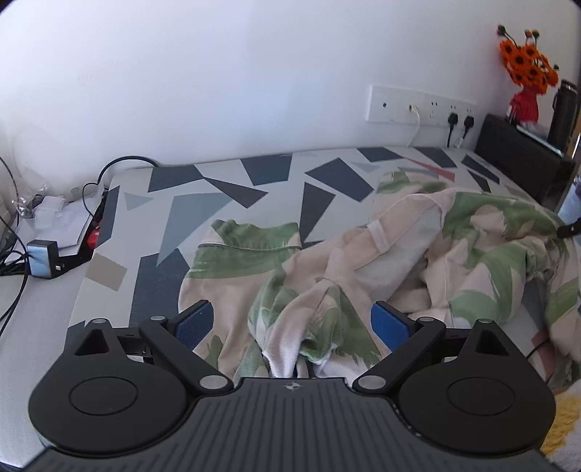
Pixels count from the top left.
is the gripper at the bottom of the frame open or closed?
The gripper is open, with a gap between its two black jaws.
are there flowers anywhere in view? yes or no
Yes, orange-red ones.
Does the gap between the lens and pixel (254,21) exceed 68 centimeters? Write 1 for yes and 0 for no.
0
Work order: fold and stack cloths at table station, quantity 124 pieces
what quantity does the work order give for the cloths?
The work order gives a quantity of 124 pieces.
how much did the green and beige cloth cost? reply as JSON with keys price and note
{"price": null, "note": "can't tell the price from a photo"}
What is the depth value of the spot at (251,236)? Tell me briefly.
It's 33.1 centimeters away.
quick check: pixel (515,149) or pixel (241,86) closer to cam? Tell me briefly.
Should be pixel (241,86).
